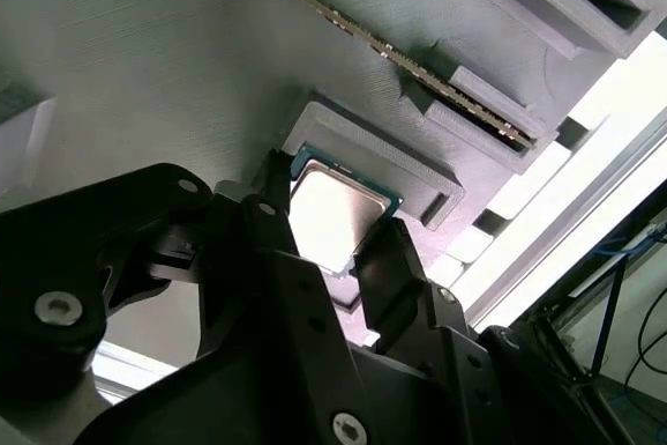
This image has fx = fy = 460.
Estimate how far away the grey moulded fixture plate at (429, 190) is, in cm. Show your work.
Real size ≈ 5.7 cm
Edges: (296, 120), (455, 205)
Apparent size = √((455 − 296)² + (205 − 120)²) = 180 px
Depth = focal length × real size / apparent size = 460 × 5.7 / 180 = 14.6 cm
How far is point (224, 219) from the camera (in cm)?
11.0
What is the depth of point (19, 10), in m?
0.13
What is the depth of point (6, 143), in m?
0.13
